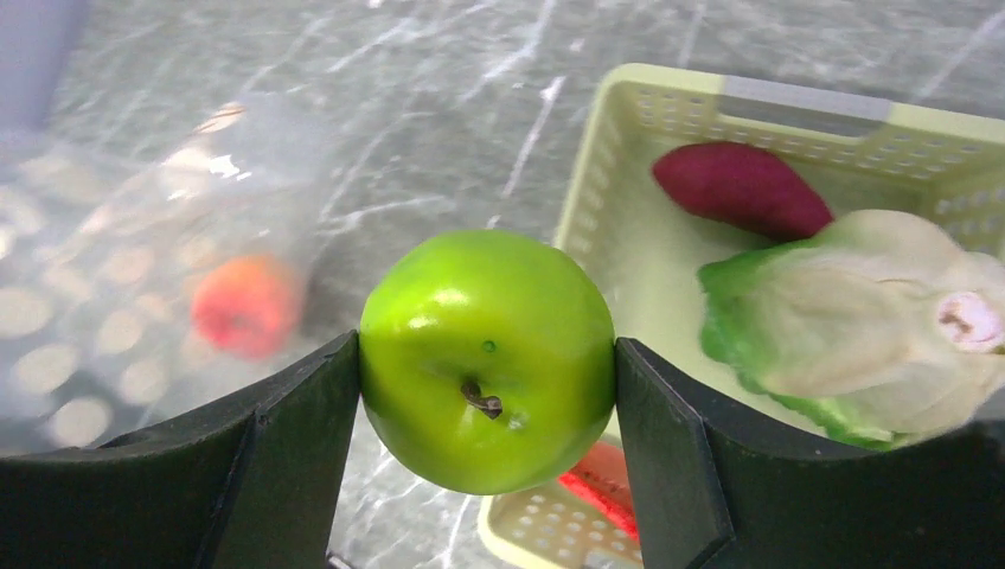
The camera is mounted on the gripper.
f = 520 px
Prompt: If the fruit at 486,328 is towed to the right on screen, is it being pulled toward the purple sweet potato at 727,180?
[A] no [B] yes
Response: B

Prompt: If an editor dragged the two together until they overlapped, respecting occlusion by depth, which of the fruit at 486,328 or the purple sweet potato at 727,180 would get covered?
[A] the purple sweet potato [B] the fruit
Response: A

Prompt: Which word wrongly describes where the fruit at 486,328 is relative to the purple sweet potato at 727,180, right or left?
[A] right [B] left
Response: A

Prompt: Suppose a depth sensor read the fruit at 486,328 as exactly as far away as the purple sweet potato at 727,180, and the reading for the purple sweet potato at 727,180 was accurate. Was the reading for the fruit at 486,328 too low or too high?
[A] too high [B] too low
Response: A

